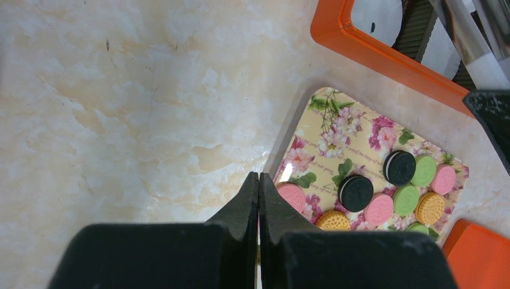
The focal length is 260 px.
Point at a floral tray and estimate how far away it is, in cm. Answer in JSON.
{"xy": [346, 138], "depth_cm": 31.1}
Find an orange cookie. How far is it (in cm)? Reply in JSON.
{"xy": [334, 221], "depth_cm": 31.5}
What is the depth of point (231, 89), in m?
0.26
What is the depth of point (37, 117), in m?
0.21
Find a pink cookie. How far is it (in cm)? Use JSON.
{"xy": [377, 212], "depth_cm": 34.1}
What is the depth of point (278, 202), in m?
0.10
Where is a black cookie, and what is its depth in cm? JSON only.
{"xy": [356, 188], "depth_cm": 31.4}
